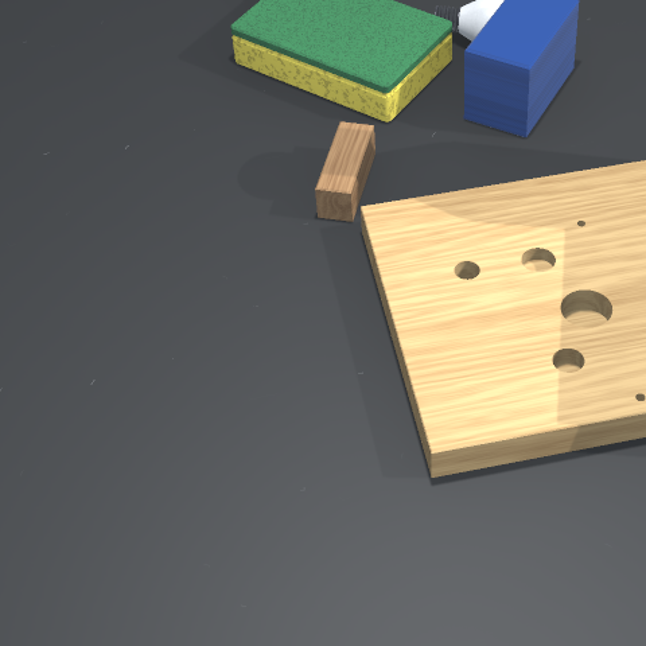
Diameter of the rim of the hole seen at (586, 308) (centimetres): 2.3 cm
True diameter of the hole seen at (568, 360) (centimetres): 1.4 cm
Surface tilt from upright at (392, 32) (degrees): 90 deg
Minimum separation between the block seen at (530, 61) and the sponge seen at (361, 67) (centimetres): 2.7 cm
